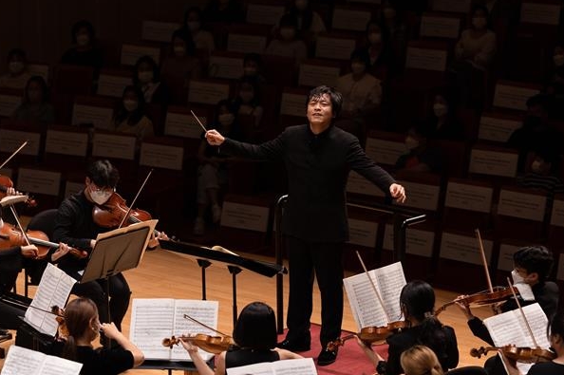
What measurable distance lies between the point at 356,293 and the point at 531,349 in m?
1.46

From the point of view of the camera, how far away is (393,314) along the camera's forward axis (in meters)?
9.35

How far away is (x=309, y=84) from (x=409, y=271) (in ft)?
9.64

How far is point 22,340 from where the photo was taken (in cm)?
915

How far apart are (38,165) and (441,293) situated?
373 centimetres

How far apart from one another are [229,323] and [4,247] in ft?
7.48

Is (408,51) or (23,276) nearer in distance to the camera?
(23,276)

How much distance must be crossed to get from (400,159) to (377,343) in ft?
18.3

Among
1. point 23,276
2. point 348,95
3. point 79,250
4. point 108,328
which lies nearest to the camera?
point 108,328

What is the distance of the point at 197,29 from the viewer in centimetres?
1846

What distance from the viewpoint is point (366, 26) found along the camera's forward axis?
59.0ft

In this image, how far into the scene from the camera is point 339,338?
9.15 metres

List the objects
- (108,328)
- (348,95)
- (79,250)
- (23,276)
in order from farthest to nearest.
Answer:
(348,95) → (23,276) → (79,250) → (108,328)

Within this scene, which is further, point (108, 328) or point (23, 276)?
point (23, 276)

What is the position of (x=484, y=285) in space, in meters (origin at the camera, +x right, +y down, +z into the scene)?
(1.22, 0.59, 13.53)

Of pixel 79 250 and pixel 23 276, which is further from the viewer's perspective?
pixel 23 276

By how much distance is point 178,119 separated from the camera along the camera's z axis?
52.2ft

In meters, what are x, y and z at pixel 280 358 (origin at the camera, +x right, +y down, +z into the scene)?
(0.00, 0.58, 7.67)

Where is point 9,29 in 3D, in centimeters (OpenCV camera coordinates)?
(-234, -135, 1929)

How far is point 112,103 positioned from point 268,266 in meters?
7.36

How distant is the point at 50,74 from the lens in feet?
59.5

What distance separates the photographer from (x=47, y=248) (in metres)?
10.1

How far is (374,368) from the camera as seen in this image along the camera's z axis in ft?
32.7
